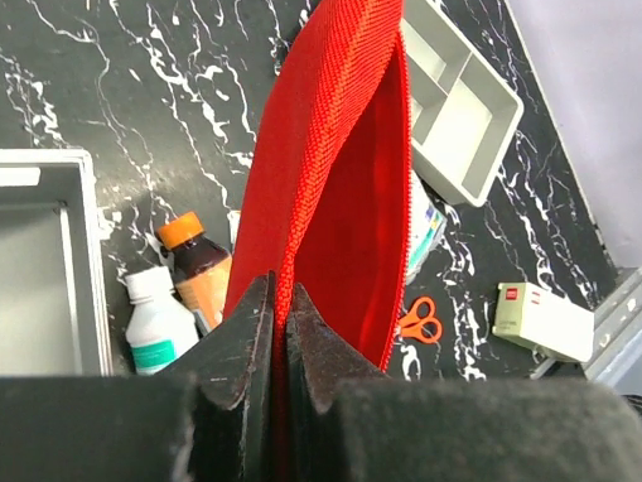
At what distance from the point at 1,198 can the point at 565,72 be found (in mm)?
625

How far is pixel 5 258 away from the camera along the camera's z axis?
29.7 centimetres

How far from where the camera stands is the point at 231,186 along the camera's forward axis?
38.6 cm

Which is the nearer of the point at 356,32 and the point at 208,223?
the point at 356,32

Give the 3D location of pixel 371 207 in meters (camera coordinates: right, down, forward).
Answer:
(0.016, -0.011, 0.162)

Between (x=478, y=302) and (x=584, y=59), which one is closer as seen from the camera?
(x=478, y=302)

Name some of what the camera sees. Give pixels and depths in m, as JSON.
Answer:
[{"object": "red fabric first-aid pouch", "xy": [323, 173], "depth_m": 0.123}]

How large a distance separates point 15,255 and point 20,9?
16.9 centimetres

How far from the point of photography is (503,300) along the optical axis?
0.522 m

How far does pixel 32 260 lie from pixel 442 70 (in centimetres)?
42.3

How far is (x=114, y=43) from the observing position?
0.348 meters

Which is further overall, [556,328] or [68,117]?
[556,328]

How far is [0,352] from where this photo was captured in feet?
0.953

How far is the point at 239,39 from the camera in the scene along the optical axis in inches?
15.84

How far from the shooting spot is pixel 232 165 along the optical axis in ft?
1.275

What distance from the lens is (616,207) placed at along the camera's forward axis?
2.141ft

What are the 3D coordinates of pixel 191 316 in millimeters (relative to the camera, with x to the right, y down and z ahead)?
(-88, 50, 330)

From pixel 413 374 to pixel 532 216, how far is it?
243 mm
